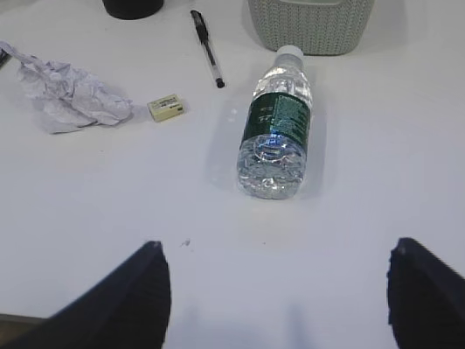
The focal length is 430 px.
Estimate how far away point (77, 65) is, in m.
0.512
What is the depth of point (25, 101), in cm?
47.3
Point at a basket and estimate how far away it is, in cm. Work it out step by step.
Location: (310, 12)
Edge pixels: (250, 12), (371, 12)
Apparent size = 371 - 250 = 121 px
Actual size: about 13.5 cm
Distance = focal length * actual size / apparent size = 430 * 13.5 / 121 = 48.0 cm
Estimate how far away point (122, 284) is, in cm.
9.1
